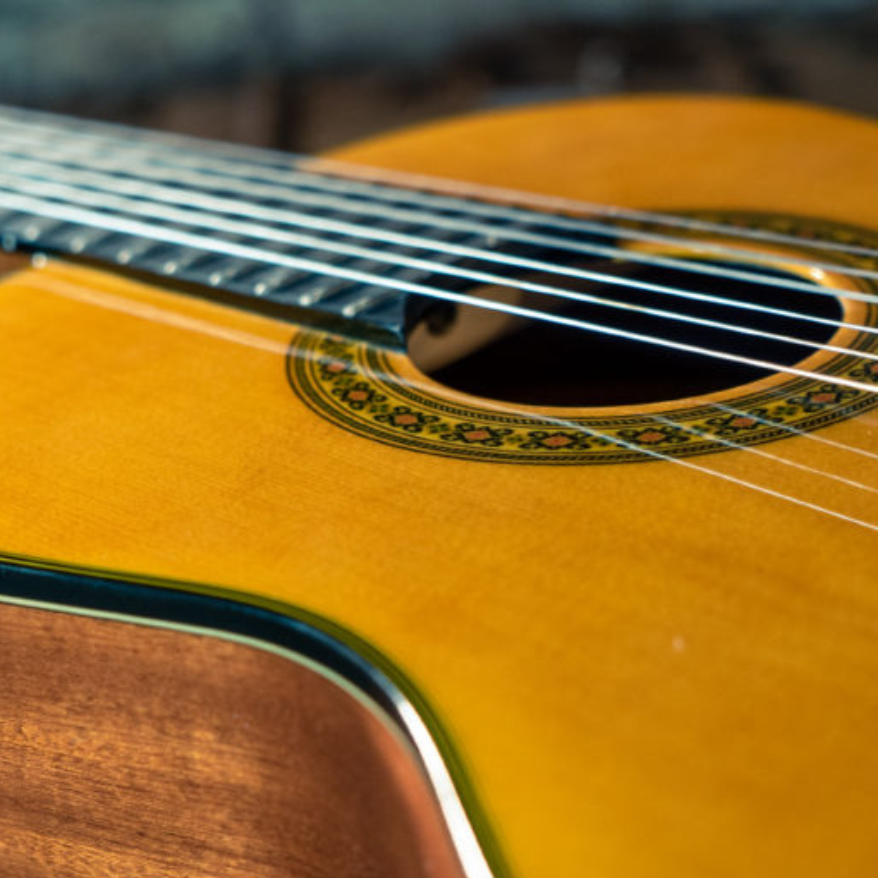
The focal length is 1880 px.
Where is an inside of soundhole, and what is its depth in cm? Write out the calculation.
Pixel: (636, 361)
Endpoints: (426, 371), (839, 310)
Size in pixels = √((839 - 426)² + (371 - 310)²) = 417 px
True size ≈ 8.2 cm
Depth = focal length × true size / size in pixels = 1880 × 8.2 / 417 = 37.0 cm
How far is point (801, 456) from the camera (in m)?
0.289
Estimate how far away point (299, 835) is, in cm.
27.5
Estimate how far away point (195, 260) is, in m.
0.357
